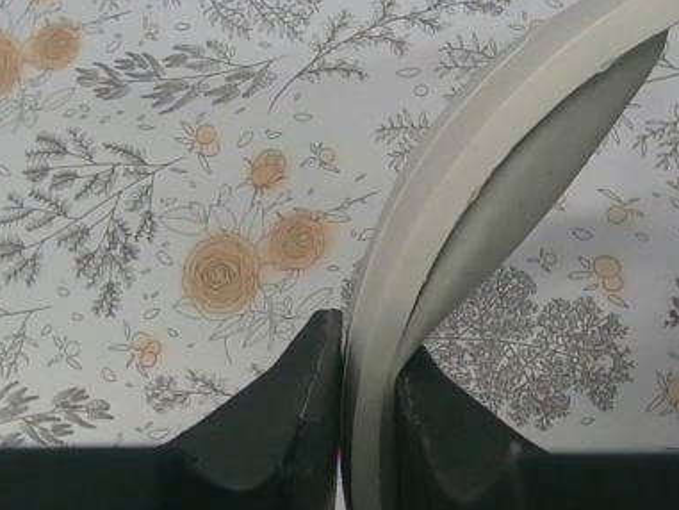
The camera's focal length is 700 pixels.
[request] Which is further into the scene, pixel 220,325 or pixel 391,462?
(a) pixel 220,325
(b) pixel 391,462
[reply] (a) pixel 220,325
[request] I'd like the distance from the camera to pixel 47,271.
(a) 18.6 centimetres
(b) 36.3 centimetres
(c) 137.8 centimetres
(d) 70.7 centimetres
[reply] (b) 36.3 centimetres
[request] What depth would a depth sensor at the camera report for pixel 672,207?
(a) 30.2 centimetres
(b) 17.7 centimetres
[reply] (a) 30.2 centimetres
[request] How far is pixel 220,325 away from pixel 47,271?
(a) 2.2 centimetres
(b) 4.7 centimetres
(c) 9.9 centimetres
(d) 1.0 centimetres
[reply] (c) 9.9 centimetres
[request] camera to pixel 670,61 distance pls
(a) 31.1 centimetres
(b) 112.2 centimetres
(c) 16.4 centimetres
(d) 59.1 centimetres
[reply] (a) 31.1 centimetres
